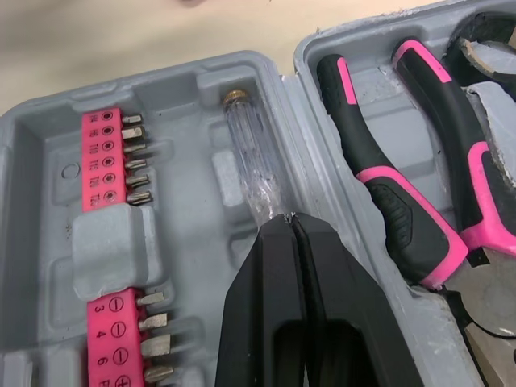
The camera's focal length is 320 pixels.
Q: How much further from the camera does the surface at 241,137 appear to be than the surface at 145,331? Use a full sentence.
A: Along the viewing axis, the surface at 241,137 lies beyond the surface at 145,331 by 0.030 m.
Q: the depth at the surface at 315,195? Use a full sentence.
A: In camera coordinates, the surface at 315,195 has a depth of 0.114 m.
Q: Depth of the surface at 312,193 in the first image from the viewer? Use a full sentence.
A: The distance from the camera to the surface at 312,193 in the first image comes out to 0.114 m.
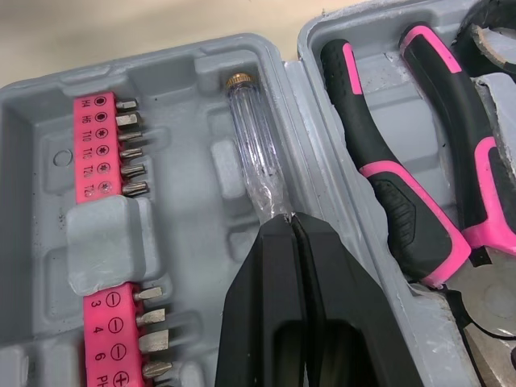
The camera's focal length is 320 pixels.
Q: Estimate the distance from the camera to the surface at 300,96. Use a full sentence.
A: The surface at 300,96 has a depth from the camera of 0.125 m.
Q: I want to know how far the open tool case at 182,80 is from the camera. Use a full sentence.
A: The open tool case at 182,80 has a depth from the camera of 0.136 m.
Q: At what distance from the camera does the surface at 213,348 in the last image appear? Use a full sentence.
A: The distance between the lens and the surface at 213,348 in the last image is 0.101 m.
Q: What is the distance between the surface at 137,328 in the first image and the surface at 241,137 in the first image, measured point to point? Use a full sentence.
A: The vector from the surface at 137,328 in the first image to the surface at 241,137 in the first image has a length of 0.080 m.
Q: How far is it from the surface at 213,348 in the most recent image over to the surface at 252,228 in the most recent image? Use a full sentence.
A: The distance separating the surface at 213,348 in the most recent image and the surface at 252,228 in the most recent image is roughly 0.042 m.
